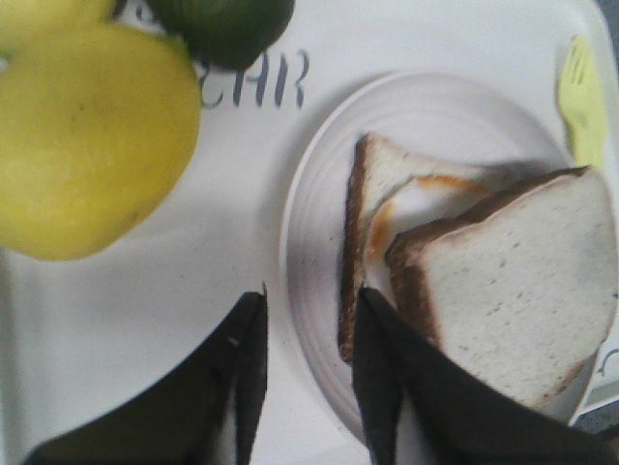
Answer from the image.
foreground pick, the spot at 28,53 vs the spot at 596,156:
The spot at 28,53.
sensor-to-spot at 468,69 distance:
0.283 m.
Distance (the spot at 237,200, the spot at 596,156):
0.244 m.
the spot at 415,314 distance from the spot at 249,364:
0.107 m.
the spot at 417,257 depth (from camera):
0.178 m.
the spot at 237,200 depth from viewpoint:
0.212 m.
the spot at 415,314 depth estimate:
0.187 m.
